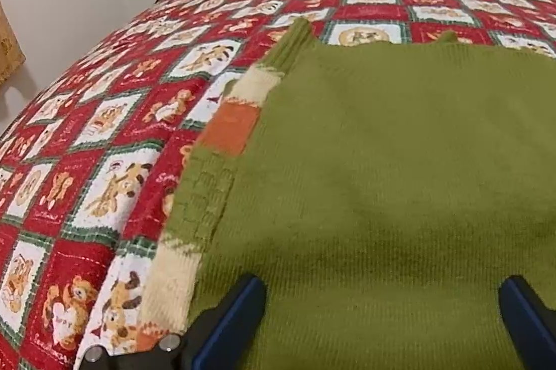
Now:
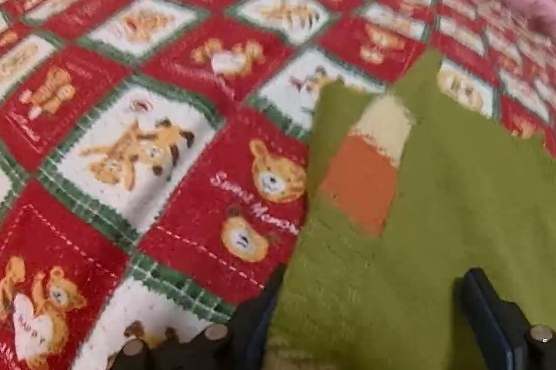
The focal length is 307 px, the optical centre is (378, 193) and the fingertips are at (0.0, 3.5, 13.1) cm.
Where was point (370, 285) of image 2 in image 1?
[234, 186]
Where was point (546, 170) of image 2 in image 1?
[451, 57]
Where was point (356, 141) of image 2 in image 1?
[224, 105]
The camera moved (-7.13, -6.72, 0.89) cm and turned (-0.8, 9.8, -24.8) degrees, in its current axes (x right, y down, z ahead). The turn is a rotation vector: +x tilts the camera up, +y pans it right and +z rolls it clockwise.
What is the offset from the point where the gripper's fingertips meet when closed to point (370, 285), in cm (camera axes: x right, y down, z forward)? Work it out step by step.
Match in image 1: (234, 186)
Lens distortion: noticeable, but triangulation still works here
Without the rotation = (234, 186) rotated by (0.8, -9.8, 24.8) degrees = (185, 103)
Shift in x = 185 - 370 = -185 px
Pixels from centre = 185 - 378 = -193 px
Depth = (focal length × move right - pixels from centre × move ahead) / shift = (307 × (-7.13) - (-193) × 0.89) / (-185) = (-2188.91 - (-171.77)) / (-185) = -2017.14 / (-185) = 10.9 cm
Right of the camera = (x - centre x) × depth / focal length = (370 - 378) × 10.9 / 307 = -0.3 cm
Down from the camera = (y - centre y) × depth / focal length = (285 - 193) × 10.9 / 307 = 3.3 cm
Offset = (right, down, depth) - fingertips = (-0.3, 3.3, 10.9) - (0.0, 3.5, 13.1) = (-0.3, -0.2, -2.2) cm
Between the fingers? yes
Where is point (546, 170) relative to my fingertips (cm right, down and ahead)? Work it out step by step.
Match in image 1: (451, 57)
Lens distortion: too large to triangulate
Depth by eye ≈ 22.8 cm
Right of the camera ≈ 14.0 cm
Down from the camera ≈ -2.0 cm
Offset = (right, down, depth) - fingertips = (14.0, -2.0, 22.8) - (0.0, 3.5, 13.1) = (14.0, -5.5, 9.7) cm
Between the fingers? no
